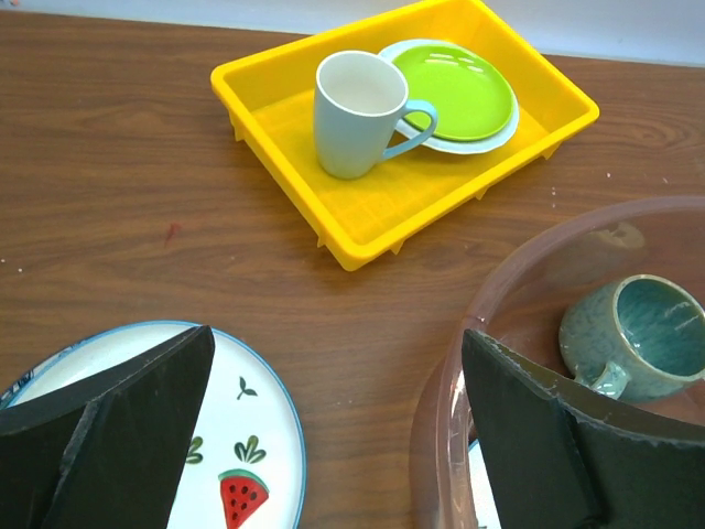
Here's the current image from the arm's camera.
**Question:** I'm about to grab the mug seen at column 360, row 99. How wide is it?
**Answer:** 96 millimeters

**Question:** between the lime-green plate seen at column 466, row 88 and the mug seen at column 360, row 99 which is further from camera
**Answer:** the lime-green plate

